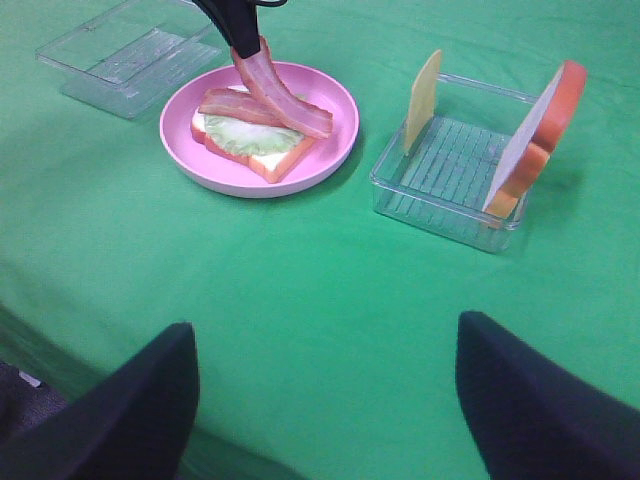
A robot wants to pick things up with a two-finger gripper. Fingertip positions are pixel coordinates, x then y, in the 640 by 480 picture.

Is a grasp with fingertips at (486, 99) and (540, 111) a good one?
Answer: No

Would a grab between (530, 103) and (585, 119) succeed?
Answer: Yes

